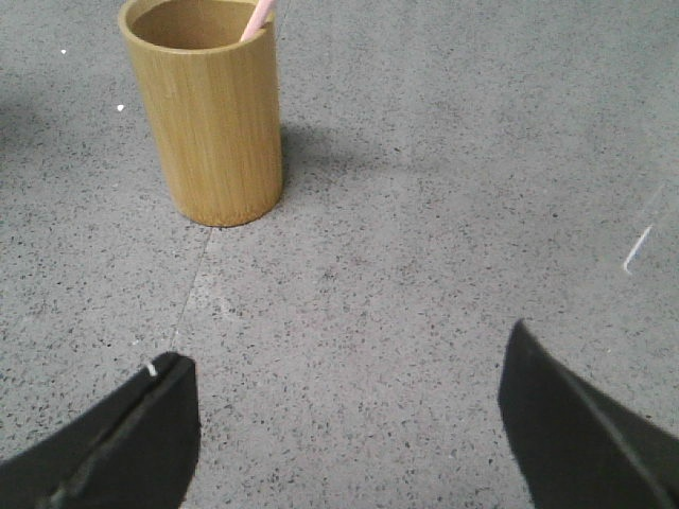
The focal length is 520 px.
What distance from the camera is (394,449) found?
0.268 m

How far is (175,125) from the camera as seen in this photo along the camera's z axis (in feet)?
0.972

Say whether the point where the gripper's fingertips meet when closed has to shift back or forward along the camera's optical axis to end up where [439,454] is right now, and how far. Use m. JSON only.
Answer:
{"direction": "forward", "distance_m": 0.150}

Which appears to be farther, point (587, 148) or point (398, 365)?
point (587, 148)

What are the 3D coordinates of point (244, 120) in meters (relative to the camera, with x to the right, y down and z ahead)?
(-0.053, -0.070, 0.300)

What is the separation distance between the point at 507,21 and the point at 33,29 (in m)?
0.478

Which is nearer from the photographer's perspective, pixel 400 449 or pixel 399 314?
pixel 400 449

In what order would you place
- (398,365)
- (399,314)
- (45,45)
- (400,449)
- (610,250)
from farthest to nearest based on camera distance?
(45,45), (610,250), (399,314), (398,365), (400,449)

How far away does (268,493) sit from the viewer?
25.4 cm

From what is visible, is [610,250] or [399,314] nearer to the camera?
[399,314]

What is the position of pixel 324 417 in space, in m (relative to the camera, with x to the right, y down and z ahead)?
(-0.006, 0.093, 0.277)

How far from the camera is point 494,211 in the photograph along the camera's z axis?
0.375 m

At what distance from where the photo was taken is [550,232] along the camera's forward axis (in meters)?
0.363

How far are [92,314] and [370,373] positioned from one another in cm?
16.9

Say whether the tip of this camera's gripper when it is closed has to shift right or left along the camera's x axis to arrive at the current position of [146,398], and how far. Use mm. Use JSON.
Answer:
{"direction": "left", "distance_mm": 36}

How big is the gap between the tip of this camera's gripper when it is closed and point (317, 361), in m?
0.185

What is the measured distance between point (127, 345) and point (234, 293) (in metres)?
0.067

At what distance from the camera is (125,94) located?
0.453 meters

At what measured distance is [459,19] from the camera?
21.61 inches

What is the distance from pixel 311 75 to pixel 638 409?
0.361m

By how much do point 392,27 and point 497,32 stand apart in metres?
0.106

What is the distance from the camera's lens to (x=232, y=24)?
12.57 inches

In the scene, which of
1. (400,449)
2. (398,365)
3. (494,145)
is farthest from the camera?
(494,145)

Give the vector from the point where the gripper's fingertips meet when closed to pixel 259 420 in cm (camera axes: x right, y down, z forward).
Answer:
(-4.3, 6.2, 15.9)

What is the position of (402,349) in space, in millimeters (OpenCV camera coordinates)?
(39, 62, 304)

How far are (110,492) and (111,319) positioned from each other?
25.6 centimetres

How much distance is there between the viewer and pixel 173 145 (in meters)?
0.310
